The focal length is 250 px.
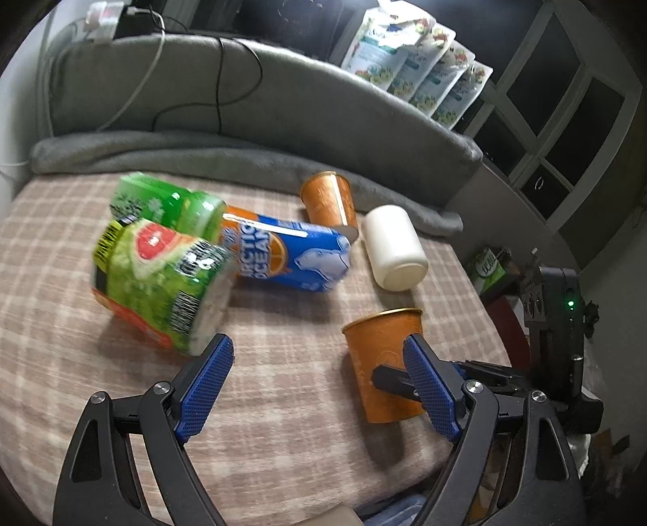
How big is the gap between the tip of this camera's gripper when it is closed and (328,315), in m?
0.128

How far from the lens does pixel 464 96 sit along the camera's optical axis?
1.306 ft

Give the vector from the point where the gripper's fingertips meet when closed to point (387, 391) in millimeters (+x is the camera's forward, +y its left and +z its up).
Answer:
(24, -48, -51)

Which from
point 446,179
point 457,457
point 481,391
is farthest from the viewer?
point 446,179

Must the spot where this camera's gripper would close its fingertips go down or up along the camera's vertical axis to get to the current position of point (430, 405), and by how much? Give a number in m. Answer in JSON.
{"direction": "down", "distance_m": 0.018}

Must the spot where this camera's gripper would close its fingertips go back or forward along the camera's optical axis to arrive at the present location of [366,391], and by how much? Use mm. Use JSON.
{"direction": "forward", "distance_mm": 46}

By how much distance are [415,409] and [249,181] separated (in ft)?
1.118

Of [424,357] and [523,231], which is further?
[523,231]

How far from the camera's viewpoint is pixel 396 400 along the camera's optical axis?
0.161 metres

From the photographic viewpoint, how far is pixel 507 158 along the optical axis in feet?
4.190

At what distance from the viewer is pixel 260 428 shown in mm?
159

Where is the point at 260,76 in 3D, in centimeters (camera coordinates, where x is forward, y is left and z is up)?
(25.2, 7.9, 25.6)

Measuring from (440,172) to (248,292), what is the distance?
16.90 inches

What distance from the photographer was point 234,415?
0.158m

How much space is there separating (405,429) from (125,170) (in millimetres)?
472

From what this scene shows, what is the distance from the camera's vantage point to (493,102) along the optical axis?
926mm

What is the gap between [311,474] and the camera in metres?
0.147

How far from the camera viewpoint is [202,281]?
133 mm

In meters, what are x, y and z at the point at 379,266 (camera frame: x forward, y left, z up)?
(0.291, -0.072, 0.003)

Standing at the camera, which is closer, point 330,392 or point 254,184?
point 330,392

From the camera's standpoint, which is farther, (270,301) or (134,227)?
(270,301)

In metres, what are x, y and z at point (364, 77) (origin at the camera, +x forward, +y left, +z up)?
(0.362, -0.086, 0.363)

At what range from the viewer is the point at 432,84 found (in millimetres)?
383

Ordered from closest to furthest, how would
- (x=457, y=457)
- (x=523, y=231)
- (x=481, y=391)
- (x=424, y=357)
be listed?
(x=457, y=457)
(x=481, y=391)
(x=424, y=357)
(x=523, y=231)

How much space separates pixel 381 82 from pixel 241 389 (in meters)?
0.529

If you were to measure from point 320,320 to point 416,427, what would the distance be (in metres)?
0.156

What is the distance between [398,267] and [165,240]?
0.234m
